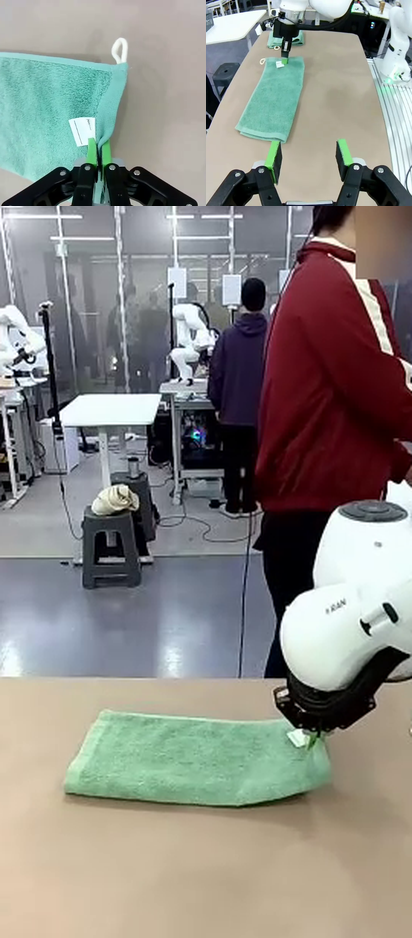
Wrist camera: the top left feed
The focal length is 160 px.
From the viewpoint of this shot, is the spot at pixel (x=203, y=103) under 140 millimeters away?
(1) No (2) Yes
(1) No

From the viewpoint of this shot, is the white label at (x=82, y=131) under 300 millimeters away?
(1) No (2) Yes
(2) Yes

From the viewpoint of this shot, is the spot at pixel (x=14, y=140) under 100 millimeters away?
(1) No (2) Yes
(1) No

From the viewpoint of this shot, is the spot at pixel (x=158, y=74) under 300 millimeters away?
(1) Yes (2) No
(1) Yes

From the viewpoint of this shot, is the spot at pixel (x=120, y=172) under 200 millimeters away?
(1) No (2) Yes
(2) Yes

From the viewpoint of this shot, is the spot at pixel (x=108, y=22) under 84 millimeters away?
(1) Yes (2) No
(2) No

